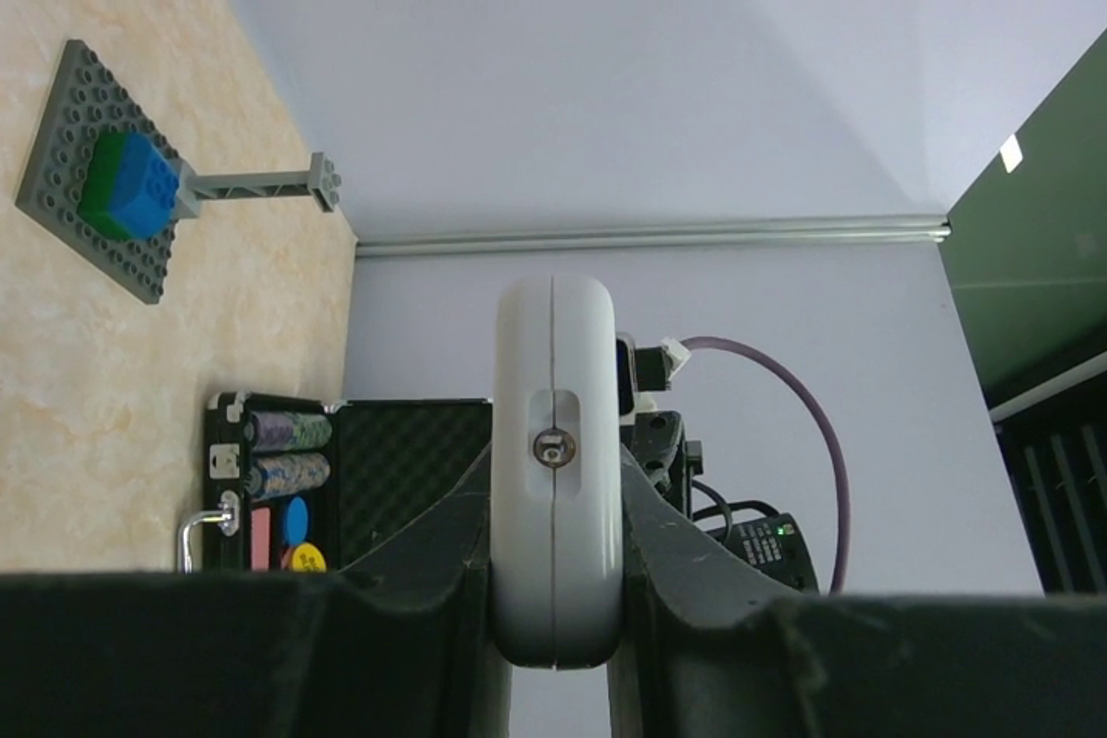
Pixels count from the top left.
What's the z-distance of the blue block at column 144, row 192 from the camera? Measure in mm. 427 mm
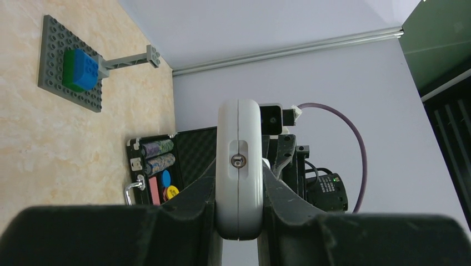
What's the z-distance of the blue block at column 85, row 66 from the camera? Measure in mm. 398 mm
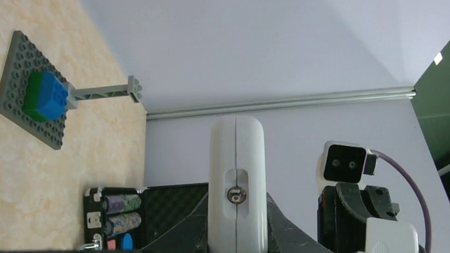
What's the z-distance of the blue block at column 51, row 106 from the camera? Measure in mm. 416 mm
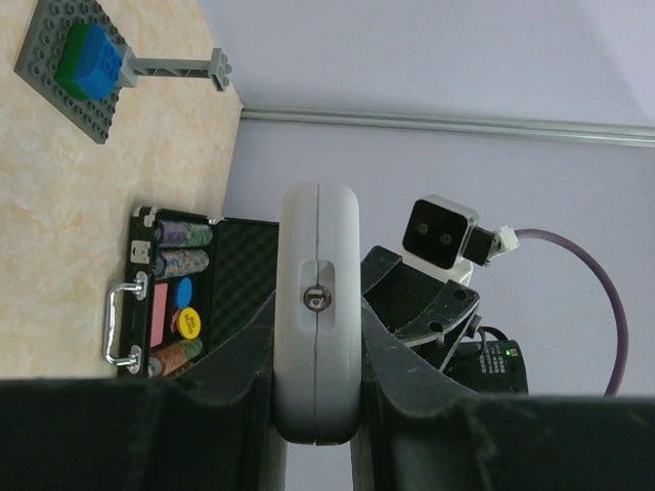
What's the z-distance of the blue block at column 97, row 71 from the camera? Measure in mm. 413 mm
